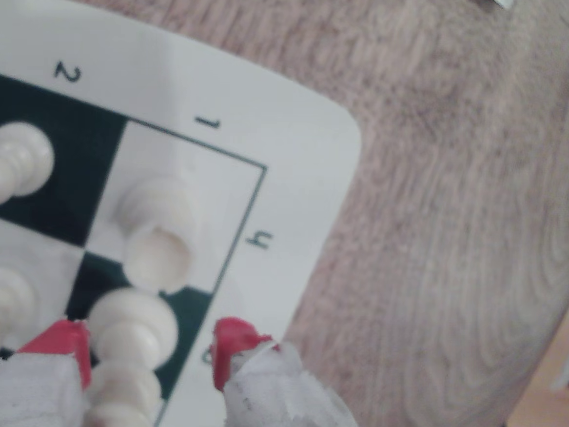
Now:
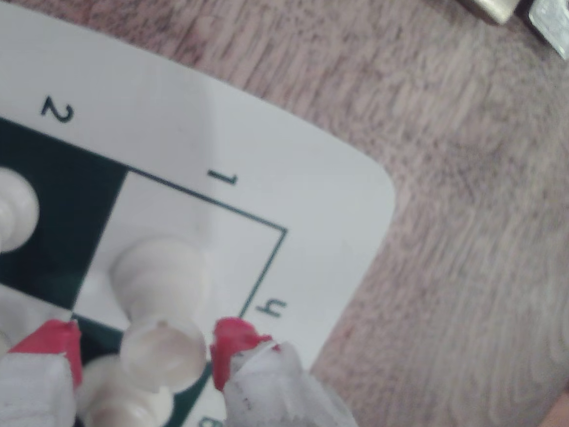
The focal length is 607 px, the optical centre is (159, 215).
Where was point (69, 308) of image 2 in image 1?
[82, 246]
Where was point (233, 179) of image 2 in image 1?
[217, 124]
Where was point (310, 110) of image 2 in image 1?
[278, 63]
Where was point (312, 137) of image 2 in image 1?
[281, 85]
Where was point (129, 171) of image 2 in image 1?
[129, 120]
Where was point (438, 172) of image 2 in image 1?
[399, 114]
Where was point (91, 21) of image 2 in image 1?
[92, 0]
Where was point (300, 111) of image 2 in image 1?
[269, 65]
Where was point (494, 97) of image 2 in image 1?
[443, 46]
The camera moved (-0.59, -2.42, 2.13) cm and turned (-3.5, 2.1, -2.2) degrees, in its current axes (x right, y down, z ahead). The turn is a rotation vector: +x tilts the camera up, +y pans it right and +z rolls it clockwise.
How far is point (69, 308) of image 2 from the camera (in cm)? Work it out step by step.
Same point in image 1: (82, 246)
Lens distortion: small
With the camera's turn undone = (82, 246) rotated by (3.5, -2.1, 2.2) degrees = (59, 206)
Disparity in y = 206 - 308 = -102 px
Pixels from centre = 206 - 215 = -9 px
Depth = (focal length * move down - pixels from centre * move ahead) / disparity = (607 * (-2.42) - (-9) * 2.13) / (-102) = (-1468.94 - (-19.17)) / (-102) = -1449.77 / (-102) = 14.2 cm
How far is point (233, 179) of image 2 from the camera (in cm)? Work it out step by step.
Same point in image 1: (217, 124)
Lens distortion: small
With the camera's turn undone = (217, 124) rotated by (3.5, -2.1, 2.2) degrees = (199, 88)
Disparity in y = 88 - 179 = -91 px
Pixels from centre = 88 - 215 = -127 px
Depth = (focal length * move down - pixels from centre * move ahead) / disparity = (607 * (-2.42) - (-127) * 2.13) / (-91) = (-1468.94 - (-270.51)) / (-91) = -1198.43 / (-91) = 13.2 cm
